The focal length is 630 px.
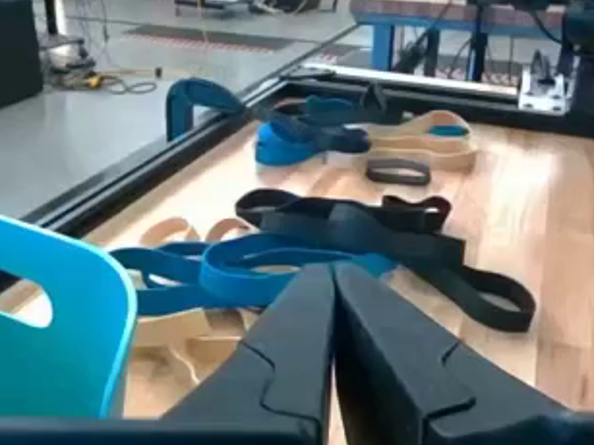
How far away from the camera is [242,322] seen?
37.0cm

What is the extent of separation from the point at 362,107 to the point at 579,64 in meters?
0.24

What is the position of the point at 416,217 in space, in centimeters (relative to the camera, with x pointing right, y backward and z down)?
(8.8, -46.4, -0.4)

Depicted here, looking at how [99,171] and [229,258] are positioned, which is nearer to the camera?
[229,258]

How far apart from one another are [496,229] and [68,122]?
3.32 meters

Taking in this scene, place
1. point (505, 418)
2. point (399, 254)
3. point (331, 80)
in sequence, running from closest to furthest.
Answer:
1. point (505, 418)
2. point (399, 254)
3. point (331, 80)

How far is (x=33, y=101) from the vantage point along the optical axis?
3.78 m

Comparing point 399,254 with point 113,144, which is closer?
point 399,254

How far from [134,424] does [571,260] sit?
470 mm

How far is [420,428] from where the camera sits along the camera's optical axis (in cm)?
6.2

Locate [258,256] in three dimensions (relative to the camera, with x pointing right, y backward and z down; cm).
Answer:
(-2.4, -39.1, 2.1)

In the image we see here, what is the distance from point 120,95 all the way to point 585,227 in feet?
12.32

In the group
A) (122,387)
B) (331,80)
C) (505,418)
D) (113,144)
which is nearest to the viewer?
(505,418)

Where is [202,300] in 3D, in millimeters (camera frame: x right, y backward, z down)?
(-55, -364, 45)

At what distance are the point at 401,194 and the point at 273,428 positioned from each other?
525mm

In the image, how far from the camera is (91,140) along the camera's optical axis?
3.21 metres

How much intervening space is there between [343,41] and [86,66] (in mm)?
1989

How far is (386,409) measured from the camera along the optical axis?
0.242 feet

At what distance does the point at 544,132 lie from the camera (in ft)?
2.32

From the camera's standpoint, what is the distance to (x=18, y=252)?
0.24m

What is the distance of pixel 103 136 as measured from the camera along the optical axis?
3268 mm

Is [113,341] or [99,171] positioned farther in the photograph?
[99,171]

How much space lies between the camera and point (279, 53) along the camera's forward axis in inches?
189.13
